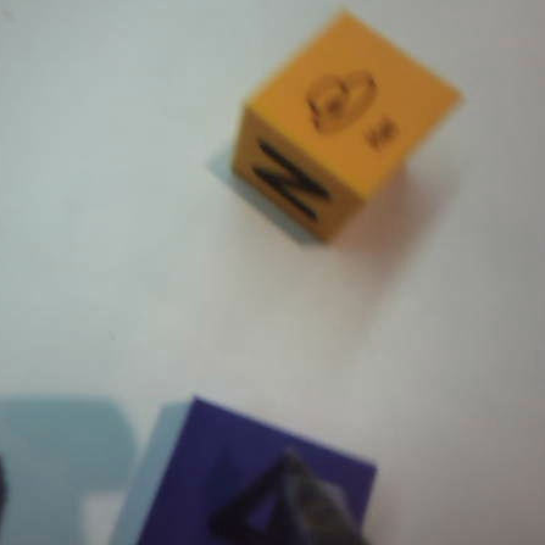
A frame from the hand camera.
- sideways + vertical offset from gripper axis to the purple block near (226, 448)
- right by 1.6 cm; down by 3.3 cm
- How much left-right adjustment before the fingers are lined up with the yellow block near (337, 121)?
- right by 5.2 cm
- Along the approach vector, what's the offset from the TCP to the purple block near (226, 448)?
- 3.6 cm
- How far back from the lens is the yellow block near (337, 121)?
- 17.1 cm
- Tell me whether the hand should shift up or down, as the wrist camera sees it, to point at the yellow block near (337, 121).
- up
